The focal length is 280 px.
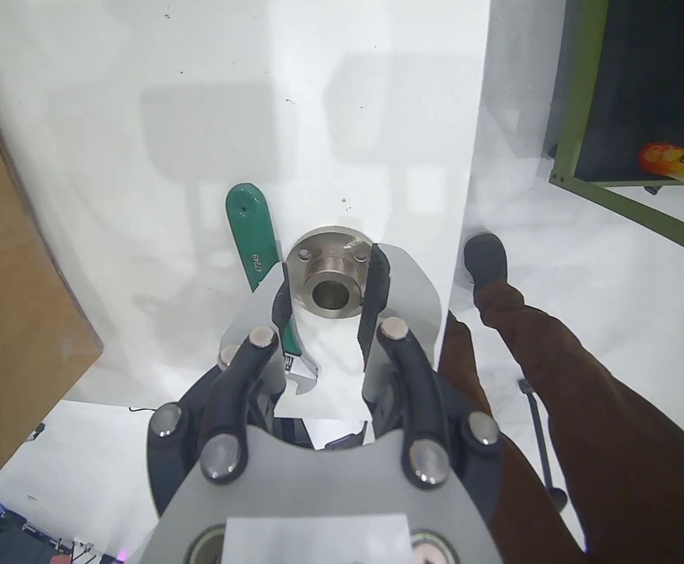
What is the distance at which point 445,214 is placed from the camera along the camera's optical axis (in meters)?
0.14

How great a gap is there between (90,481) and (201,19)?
3.06 metres

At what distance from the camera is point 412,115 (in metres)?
0.11

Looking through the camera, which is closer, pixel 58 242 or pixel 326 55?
pixel 326 55

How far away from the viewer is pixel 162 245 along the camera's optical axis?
0.514ft

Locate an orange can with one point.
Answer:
[671, 161]

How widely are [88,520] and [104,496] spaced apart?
0.82 meters

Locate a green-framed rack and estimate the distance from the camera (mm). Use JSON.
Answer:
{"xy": [582, 120], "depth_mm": 511}

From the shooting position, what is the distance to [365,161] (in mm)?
124

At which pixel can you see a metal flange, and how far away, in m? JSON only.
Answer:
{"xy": [330, 282], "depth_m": 0.137}

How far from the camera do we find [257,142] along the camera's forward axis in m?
0.12

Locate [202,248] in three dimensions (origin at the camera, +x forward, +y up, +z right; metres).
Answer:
(0.156, 0.019, -0.084)

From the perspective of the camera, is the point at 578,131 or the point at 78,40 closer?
the point at 78,40

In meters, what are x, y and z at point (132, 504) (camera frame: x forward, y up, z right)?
(2.025, -1.788, -1.677)

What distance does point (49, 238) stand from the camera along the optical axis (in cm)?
15.7

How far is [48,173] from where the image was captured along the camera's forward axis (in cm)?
13.4

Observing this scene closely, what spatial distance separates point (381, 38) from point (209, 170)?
0.314 ft

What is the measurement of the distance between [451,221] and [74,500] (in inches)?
145.37

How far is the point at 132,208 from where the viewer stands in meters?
0.14

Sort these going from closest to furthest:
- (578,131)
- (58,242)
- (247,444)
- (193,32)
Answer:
(247,444), (193,32), (58,242), (578,131)

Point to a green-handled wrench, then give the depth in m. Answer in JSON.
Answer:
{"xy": [255, 247], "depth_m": 0.144}
